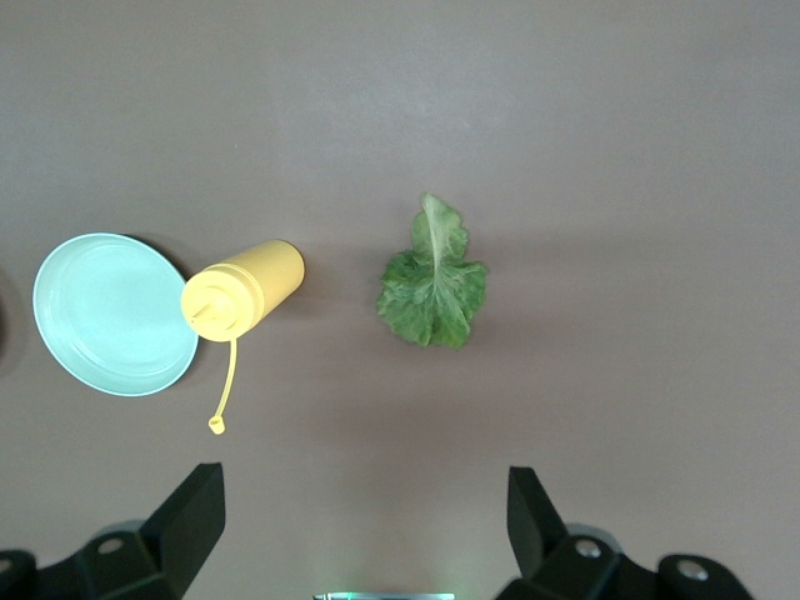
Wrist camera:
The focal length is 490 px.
> What are the coordinates, in mm, of the yellow squeeze bottle in a camera-centered frame with axes x forward, y right, z down?
[392, -139, -6]
> Give the 3D coordinates of the lettuce leaf relative to the camera origin, in mm, with the axis convention x forward, y right, z down.
[537, 32, -6]
